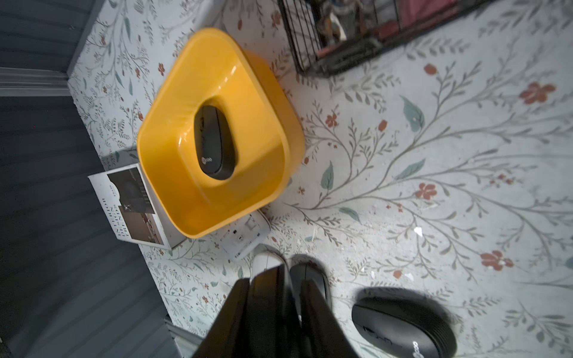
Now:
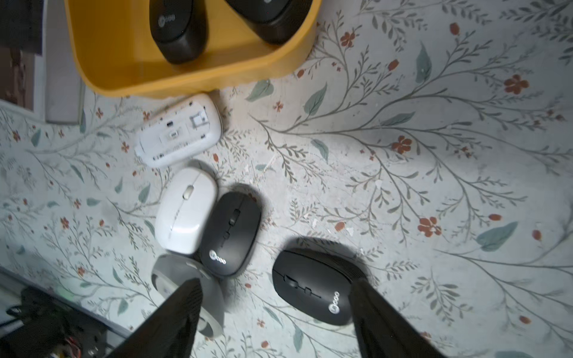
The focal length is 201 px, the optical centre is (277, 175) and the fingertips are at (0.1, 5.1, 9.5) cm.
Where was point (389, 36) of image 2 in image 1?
[366, 103]
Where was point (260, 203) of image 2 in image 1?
[321, 266]
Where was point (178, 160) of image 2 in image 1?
[251, 251]
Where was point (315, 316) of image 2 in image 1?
out of view
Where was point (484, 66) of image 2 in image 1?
[485, 89]
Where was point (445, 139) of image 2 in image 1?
[471, 173]
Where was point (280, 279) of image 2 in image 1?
[361, 329]
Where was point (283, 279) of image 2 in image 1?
[363, 329]
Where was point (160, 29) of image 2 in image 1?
[205, 165]
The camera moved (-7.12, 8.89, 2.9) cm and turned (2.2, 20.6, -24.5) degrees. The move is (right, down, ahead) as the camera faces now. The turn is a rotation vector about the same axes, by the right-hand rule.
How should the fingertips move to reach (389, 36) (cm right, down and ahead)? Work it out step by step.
Same point in image 1: (366, 103)
Lens distortion: small
With the camera's turn undone = (366, 103) rotated by (-2.2, -20.6, 24.5) degrees = (307, 142)
Disparity in y = 142 - 36 = 106 px
Pixels from centre = 142 - 175 = -33 px
Depth = (focal length * move down - pixels from centre * move ahead) / disparity = (201 * 8.89 - (-33) * 2.9) / 106 = (1786.89 - (-95.7)) / 106 = 1882.59 / 106 = 17.8 cm
Right of the camera ≈ 9.9 cm
Down from the camera ≈ -11.5 cm
From the fingertips = (right, down, depth) - fingertips = (9.9, -11.5, 17.8) - (0.1, 5.1, 9.5) = (9.8, -16.6, 8.3) cm
Between the fingers? no
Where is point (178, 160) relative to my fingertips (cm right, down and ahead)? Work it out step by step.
Same point in image 1: (251, 251)
Lens distortion: small, but non-square pixels can throw off triangulation
Depth by eye ≈ 23.5 cm
Right of the camera ≈ -11.5 cm
Down from the camera ≈ -1.6 cm
From the fingertips = (right, down, depth) - fingertips = (-11.5, -1.6, 23.5) - (0.1, 5.1, 9.5) = (-11.6, -6.7, 14.0) cm
Between the fingers? no
